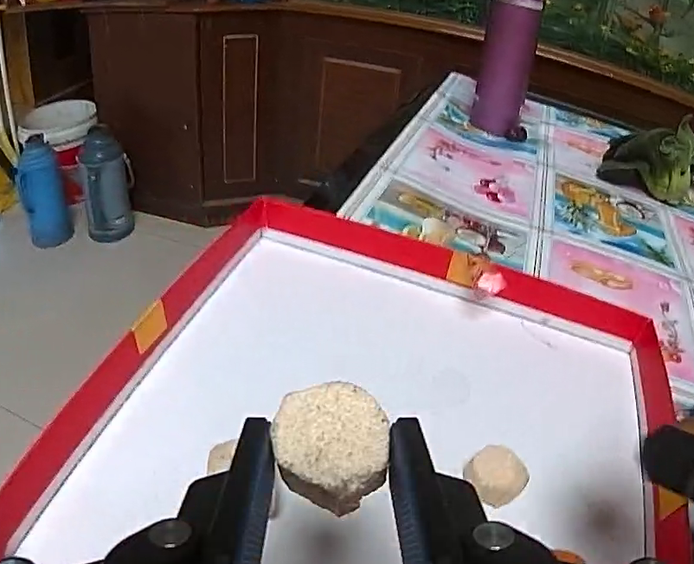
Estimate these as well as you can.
What depth would a depth sensor at the camera report for the spot at x=250, y=549 in cm? A rough figure will do.
8
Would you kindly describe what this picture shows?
A black gripper holds a rough, pale tan chunk above a white tray with a red rim, with a colorful tablecloth, a purple bottle and dark wooden cabinets in the background.
distance from camera to the spot at x=484, y=480 in cm? A rough figure will do.
20
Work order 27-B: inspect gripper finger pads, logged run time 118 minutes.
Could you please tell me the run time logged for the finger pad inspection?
The logged run time is 118 minutes.
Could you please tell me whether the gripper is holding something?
Yes, it is.
Need depth of the red-rimmed white tray at x=178, y=308 from the camera. I need it in cm. A rough figure will do.
26
Range to the spot at x=687, y=247 in cm? A rough figure will do.
44
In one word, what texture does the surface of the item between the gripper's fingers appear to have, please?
Rough
